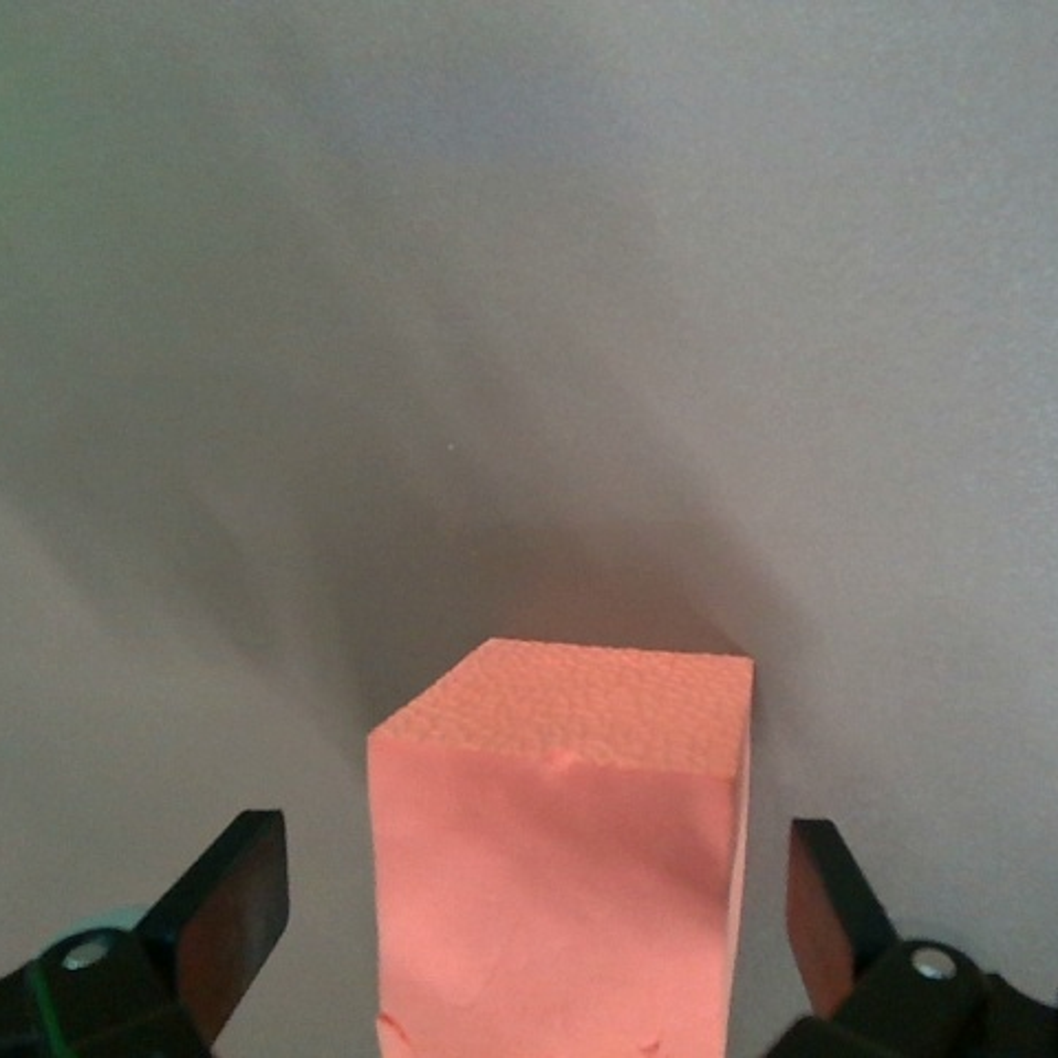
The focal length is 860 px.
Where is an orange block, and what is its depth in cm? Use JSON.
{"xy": [558, 792], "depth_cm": 12.6}
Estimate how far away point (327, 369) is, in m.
0.181
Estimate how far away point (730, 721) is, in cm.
14.2
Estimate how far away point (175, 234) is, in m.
0.180
